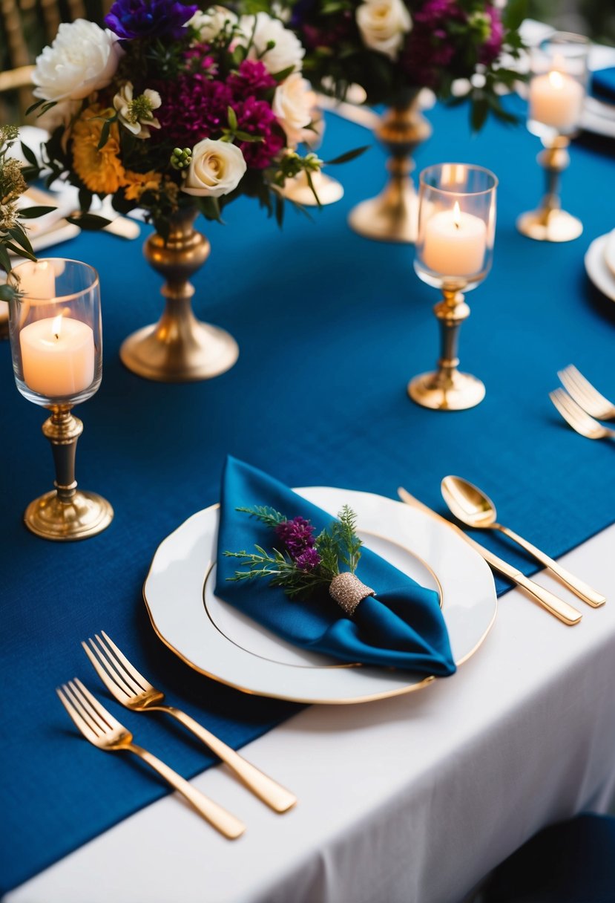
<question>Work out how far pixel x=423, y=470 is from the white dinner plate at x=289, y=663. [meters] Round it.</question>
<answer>0.3 m</answer>
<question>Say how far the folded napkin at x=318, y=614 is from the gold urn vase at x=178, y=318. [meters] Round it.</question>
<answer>0.4 m</answer>
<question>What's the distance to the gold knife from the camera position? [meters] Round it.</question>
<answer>1.2 m</answer>
